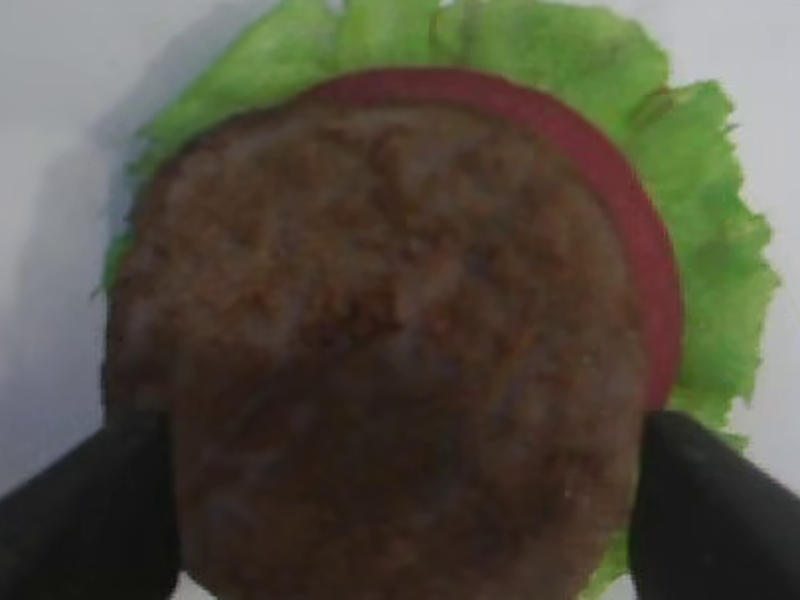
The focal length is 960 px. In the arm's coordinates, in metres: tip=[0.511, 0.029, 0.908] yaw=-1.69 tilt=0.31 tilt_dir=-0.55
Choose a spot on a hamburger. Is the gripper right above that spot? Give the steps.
Hamburger: at (409, 354)
Going straight down, the gripper lands at: (383, 428)
Gap right in the picture ≈ 0.005 m
Gap up in the picture ≈ 0.012 m
Picture right, in the arm's axes = (cos(yaw), sin(yaw)) = (cos(-1.69), sin(-1.69)) = (-0.119, -0.993)
Picture up, in the arm's axes = (-sin(yaw), cos(yaw)) = (0.993, -0.119)
Move = gap right × picture right + gap up × picture up = 0.005 × (-0.119, -0.993) + 0.012 × (0.993, -0.119) = (0.011, -0.006) m
Target = tip + move = (0.511, 0.029) + (0.011, -0.006) = (0.522, 0.023) m
Length of the move = √(0.011² + (-0.006)²) = 0.013 m
Lined up (within 0.02 m)? 0.013 < 0.02, so yes
